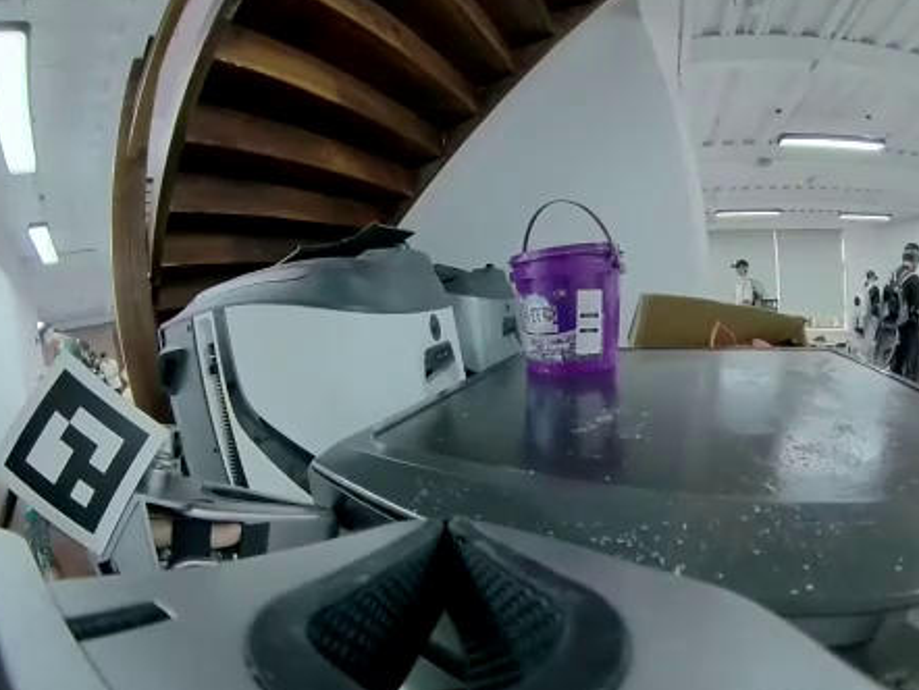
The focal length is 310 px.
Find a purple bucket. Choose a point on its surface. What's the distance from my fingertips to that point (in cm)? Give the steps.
Where the fingertips would meet: pixel (436, 513), depth ≈ 10.7 cm
Purple bucket: pixel (566, 289), depth ≈ 38.0 cm
Ahead = object depth − fingertip depth = 38.0 − 10.7 = 27.3 cm
Right of the fingertips ≈ 14.7 cm
Down from the fingertips ≈ -14.9 cm
Distance = √(ahead² + right² + down²) = √(27.3² + 14.7² + (-14.9)²) = 34.4 cm
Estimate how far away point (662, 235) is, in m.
1.221
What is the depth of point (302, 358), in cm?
45.5
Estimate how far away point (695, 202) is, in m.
1.116
